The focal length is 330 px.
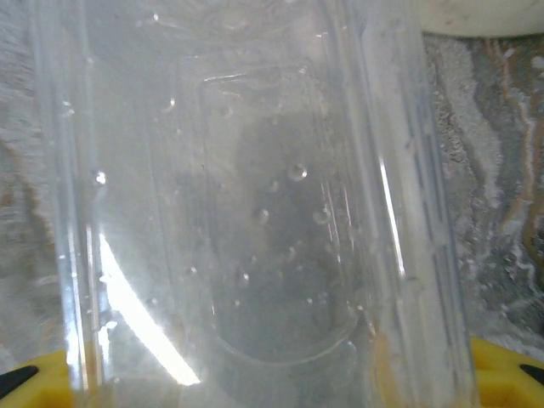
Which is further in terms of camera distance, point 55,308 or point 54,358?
point 55,308

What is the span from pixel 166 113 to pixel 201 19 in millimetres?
46

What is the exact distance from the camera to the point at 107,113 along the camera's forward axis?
0.475 feet

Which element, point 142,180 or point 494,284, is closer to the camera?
point 494,284

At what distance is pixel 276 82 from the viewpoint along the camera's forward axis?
14.0 centimetres

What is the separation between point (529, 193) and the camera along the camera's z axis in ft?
0.39

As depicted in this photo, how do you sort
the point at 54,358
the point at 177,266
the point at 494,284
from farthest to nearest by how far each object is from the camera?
1. the point at 177,266
2. the point at 494,284
3. the point at 54,358

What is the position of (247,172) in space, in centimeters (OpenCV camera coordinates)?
(-1.0, -1.3, 13.5)

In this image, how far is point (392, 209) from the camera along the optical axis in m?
0.13

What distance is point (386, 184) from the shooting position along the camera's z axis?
0.425 feet

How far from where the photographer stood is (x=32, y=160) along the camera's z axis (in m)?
0.14

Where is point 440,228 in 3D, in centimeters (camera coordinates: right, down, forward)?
(6.4, 0.9, 12.7)

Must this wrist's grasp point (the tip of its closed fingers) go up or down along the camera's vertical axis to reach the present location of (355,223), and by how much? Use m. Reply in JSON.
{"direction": "up", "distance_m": 0.028}

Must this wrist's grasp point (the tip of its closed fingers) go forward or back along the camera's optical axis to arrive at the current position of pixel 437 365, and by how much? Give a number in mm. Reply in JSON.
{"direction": "back", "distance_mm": 23}

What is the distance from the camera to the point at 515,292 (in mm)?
112

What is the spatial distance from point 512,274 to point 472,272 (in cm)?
1.3

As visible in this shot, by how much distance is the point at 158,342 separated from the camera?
0.242 ft

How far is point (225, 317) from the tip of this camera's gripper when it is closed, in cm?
4.1

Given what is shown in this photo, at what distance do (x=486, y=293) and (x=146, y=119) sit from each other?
0.15 m

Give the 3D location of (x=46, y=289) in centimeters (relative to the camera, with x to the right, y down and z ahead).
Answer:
(-9.0, 3.4, 13.0)

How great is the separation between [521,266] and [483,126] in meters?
0.05

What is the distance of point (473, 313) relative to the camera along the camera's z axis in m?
0.11

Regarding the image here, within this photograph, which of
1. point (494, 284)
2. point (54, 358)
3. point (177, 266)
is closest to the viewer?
point (54, 358)

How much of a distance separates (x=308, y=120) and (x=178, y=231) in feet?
0.23

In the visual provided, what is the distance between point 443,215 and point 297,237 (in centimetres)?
5.6

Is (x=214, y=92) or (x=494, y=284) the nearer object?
(x=494, y=284)

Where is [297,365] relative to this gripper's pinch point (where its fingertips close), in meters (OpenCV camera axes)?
(0.008, 0.025, 0.030)
